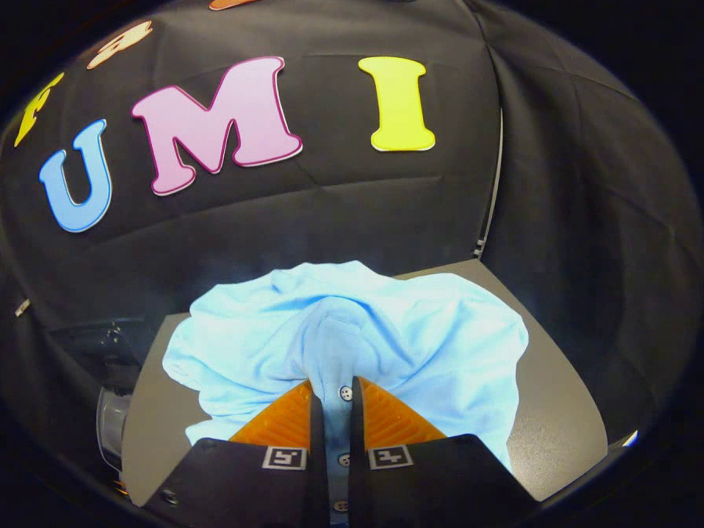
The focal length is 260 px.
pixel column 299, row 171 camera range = 532 mm
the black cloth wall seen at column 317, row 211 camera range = 592 mm
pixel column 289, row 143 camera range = 492 mm
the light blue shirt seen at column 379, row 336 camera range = 172 mm
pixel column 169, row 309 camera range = 613 mm
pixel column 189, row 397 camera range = 151 mm
